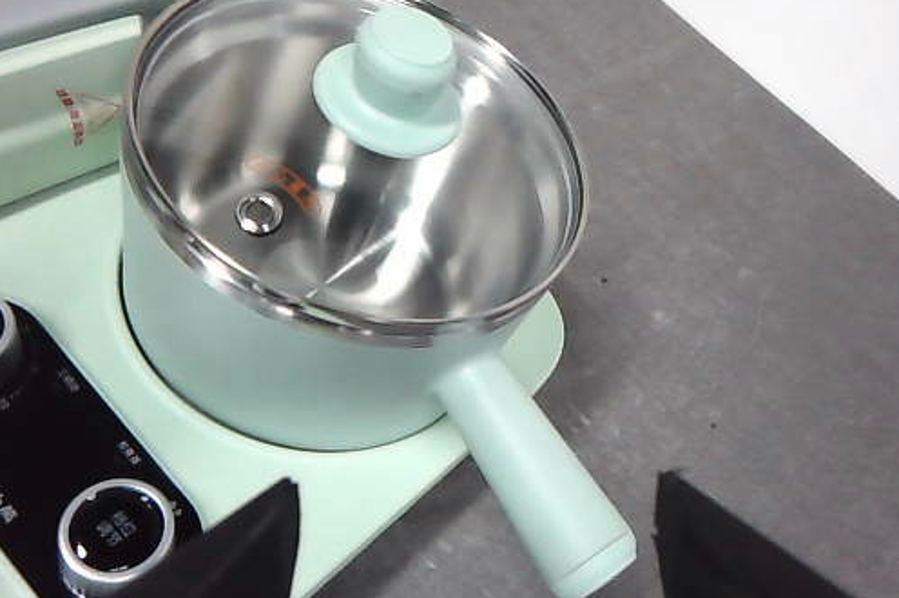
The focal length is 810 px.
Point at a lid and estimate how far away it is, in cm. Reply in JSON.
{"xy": [408, 205], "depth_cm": 31.6}
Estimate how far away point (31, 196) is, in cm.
32.1
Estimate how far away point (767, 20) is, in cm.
65.5
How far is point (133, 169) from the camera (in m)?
0.246
